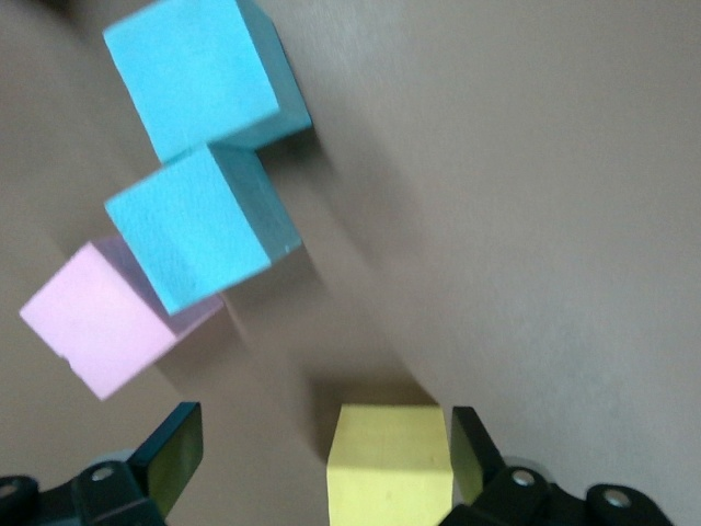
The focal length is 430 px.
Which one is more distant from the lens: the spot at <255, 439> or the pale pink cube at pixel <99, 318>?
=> spot at <255, 439>
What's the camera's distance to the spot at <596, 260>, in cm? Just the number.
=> 23.2
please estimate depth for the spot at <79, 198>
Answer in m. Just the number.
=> 0.261
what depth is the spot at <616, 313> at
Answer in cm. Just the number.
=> 23.7
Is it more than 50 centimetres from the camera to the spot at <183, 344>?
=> Nope.
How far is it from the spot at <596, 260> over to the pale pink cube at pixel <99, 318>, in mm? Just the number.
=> 263
